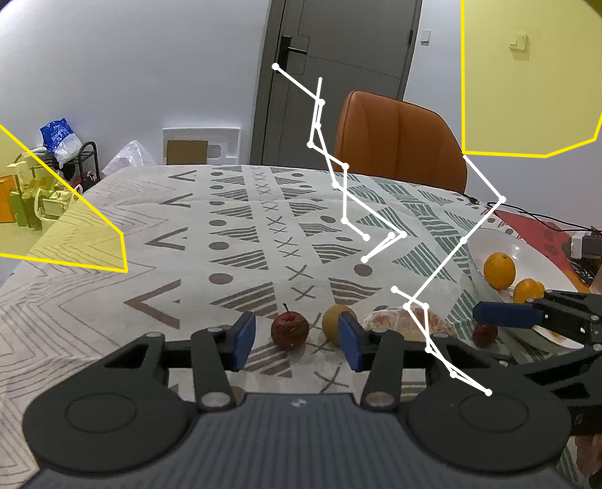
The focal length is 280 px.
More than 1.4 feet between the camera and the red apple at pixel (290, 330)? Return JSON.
{"value": false}
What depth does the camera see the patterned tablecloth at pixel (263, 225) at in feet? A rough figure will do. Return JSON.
{"value_ft": 1}
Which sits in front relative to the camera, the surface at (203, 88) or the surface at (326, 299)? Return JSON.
{"value": "surface at (326, 299)"}
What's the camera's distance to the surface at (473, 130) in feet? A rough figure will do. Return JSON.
{"value_ft": 3}
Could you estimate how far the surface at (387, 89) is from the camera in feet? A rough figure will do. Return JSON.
{"value_ft": 5}
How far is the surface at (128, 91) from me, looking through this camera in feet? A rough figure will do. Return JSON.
{"value_ft": 4}
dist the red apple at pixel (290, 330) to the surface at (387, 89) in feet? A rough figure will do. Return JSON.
{"value_ft": 6}
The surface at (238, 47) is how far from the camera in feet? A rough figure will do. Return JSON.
{"value_ft": 4}
